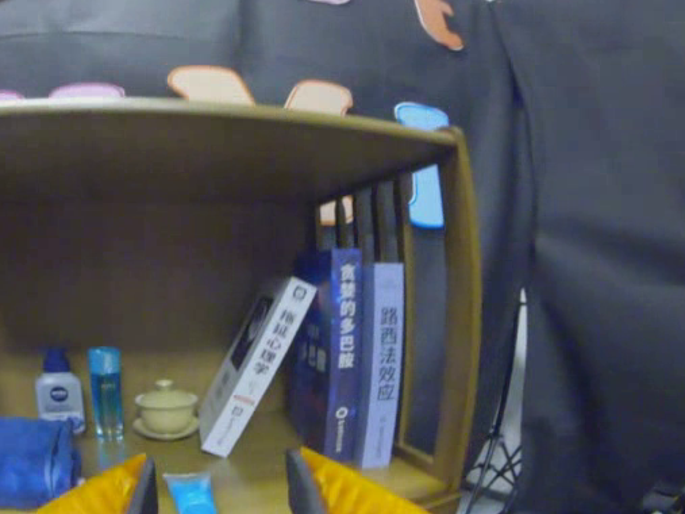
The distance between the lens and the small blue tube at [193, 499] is 0.292 m.
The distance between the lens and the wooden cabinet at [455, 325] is 0.416 m.
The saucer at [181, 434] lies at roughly 0.480 m from the camera.
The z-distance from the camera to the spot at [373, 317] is 0.447 m.
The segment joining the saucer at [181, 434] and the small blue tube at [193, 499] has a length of 0.207 m.
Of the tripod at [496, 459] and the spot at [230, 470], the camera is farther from the tripod at [496, 459].
